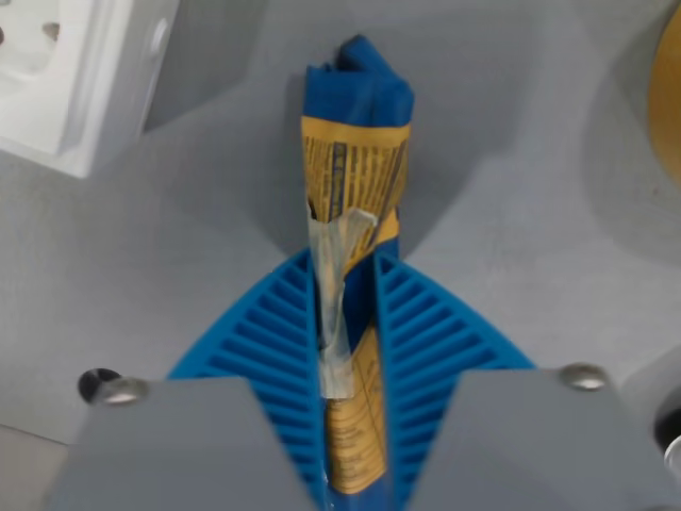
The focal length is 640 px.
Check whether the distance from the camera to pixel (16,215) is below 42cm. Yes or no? yes
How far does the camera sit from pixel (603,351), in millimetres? approximately 226mm
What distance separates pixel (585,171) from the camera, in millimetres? approximately 197mm
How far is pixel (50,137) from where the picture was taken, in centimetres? approximately 14cm
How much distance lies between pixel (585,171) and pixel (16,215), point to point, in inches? approximately 7in
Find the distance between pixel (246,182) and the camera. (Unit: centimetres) approximately 20cm
